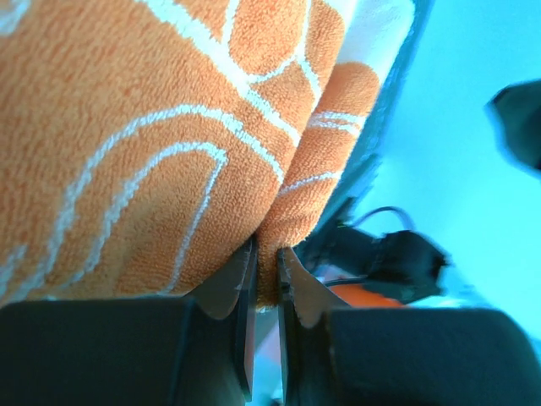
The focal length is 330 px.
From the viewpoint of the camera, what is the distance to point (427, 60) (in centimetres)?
58.7

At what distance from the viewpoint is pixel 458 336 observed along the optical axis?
0.105 feet

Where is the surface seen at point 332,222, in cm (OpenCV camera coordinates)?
(8.5, 2.2, 45.9)

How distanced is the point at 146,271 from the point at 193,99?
5.3 centimetres

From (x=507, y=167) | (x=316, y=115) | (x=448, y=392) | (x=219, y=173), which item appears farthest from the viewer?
(x=507, y=167)

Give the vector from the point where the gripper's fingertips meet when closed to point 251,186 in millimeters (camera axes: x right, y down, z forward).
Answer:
(-6, -27, -25)

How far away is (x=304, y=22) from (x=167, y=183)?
0.258 ft

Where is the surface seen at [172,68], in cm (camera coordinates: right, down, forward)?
(-2.5, -3.5, 8.3)

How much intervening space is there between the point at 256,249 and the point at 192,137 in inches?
2.21

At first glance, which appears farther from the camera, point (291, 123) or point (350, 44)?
point (350, 44)

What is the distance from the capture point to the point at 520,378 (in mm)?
30

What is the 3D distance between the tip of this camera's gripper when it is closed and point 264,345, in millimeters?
297

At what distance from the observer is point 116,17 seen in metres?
0.068

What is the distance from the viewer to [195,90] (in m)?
0.092

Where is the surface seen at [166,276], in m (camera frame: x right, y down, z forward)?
(-0.034, 0.023, 0.108)

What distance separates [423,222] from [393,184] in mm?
104

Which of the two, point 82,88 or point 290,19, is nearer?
point 82,88

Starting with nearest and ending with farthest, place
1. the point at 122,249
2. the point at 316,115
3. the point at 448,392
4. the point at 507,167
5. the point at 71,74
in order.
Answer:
the point at 448,392
the point at 71,74
the point at 122,249
the point at 316,115
the point at 507,167

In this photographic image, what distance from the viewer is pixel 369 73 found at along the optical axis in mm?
161

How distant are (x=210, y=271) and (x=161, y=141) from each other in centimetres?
5.3

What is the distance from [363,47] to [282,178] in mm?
82

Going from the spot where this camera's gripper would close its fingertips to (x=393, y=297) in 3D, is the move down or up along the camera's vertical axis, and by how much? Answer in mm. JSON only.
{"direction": "down", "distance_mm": 94}

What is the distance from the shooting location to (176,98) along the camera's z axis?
8.7 centimetres

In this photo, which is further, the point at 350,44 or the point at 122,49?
the point at 350,44

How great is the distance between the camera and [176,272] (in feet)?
0.362

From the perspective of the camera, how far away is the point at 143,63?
75 mm

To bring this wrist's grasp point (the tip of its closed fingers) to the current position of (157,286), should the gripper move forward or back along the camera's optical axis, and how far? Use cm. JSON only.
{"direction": "back", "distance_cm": 4.2}
